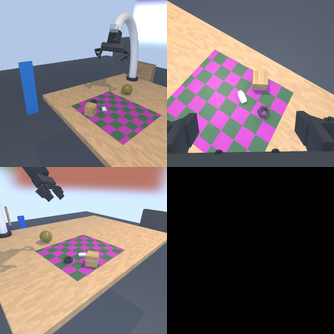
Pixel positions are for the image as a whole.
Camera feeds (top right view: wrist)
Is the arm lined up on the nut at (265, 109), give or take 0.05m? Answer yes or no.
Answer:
no
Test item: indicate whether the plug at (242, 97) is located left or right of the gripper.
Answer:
left
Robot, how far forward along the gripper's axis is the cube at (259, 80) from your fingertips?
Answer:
0.238m
